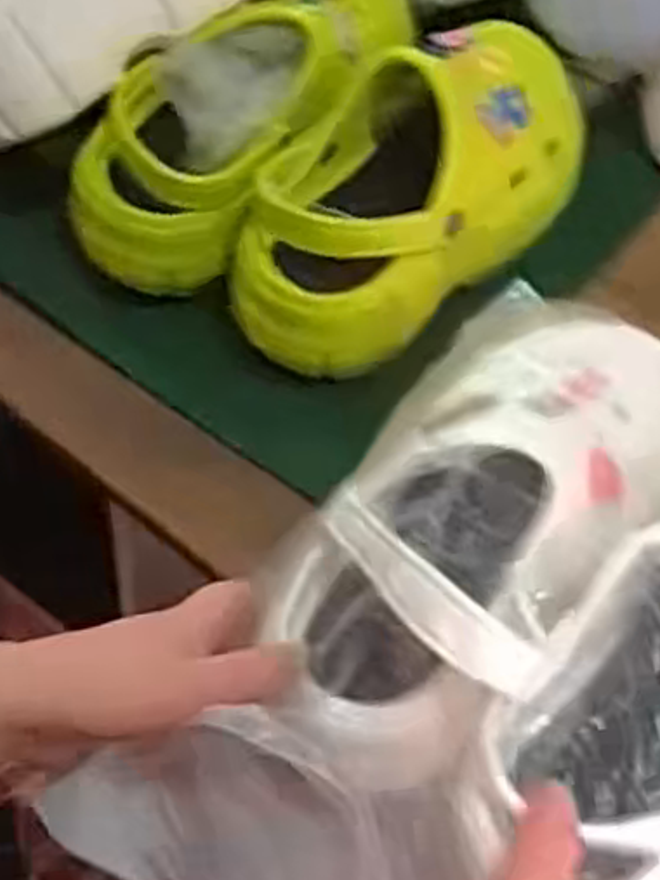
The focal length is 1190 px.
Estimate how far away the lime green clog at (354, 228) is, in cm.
66.2
